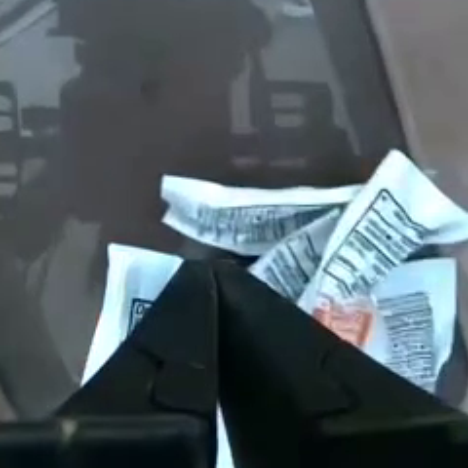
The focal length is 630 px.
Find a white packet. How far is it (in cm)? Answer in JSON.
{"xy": [234, 217], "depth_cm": 14.4}
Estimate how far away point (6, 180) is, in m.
0.153
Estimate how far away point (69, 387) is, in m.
0.166
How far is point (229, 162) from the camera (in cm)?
15.4
